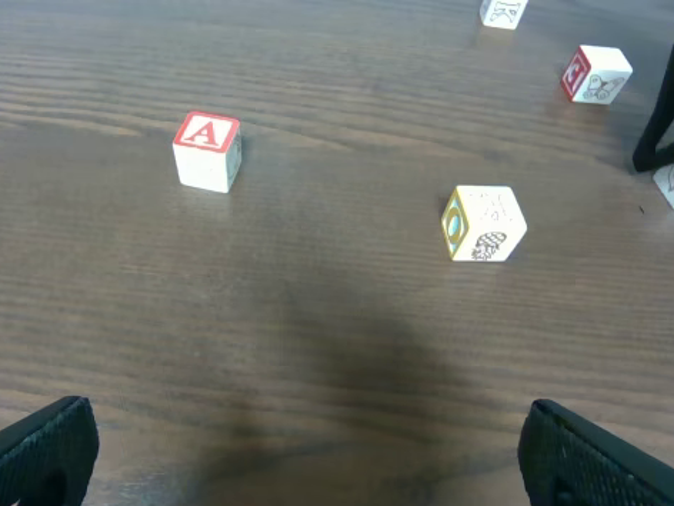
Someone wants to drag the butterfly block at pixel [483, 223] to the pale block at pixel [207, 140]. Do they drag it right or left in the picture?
left
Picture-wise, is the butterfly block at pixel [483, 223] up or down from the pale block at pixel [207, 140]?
down
